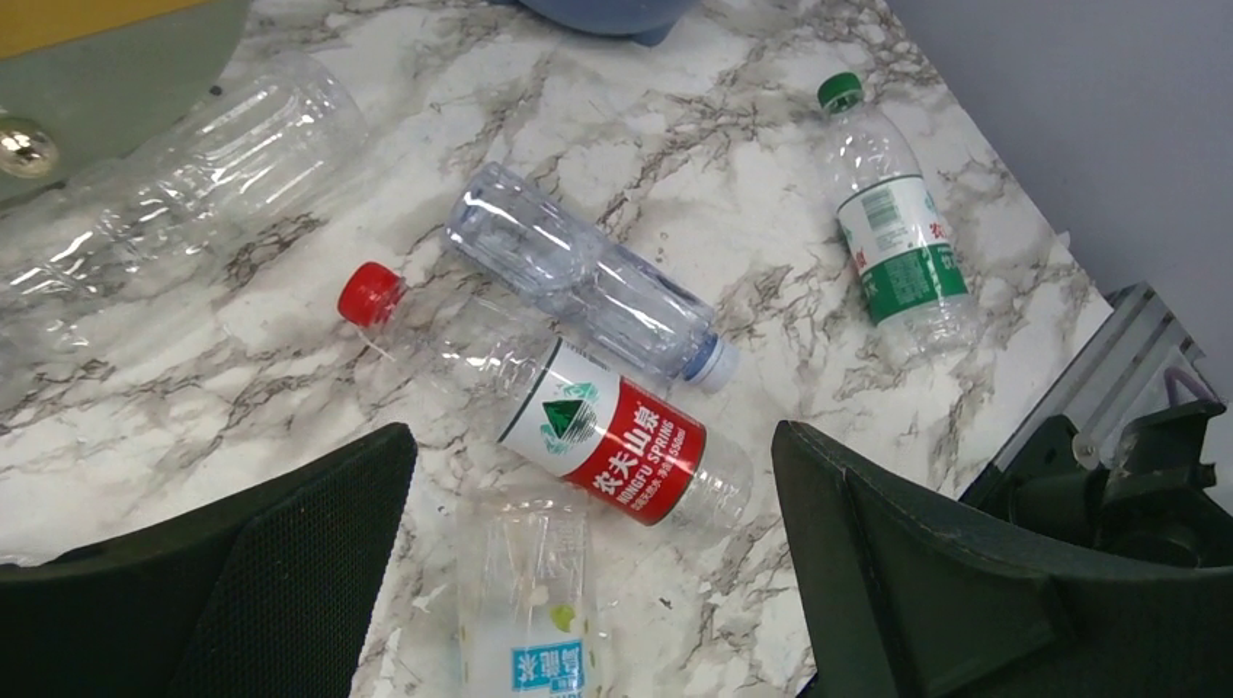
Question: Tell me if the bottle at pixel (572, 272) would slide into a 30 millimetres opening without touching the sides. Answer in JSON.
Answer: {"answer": false}

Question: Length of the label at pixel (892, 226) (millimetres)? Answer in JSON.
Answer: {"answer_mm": 89}

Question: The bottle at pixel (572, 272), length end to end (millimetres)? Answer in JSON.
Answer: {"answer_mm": 179}

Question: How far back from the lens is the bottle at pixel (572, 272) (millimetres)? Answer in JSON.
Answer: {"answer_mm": 349}

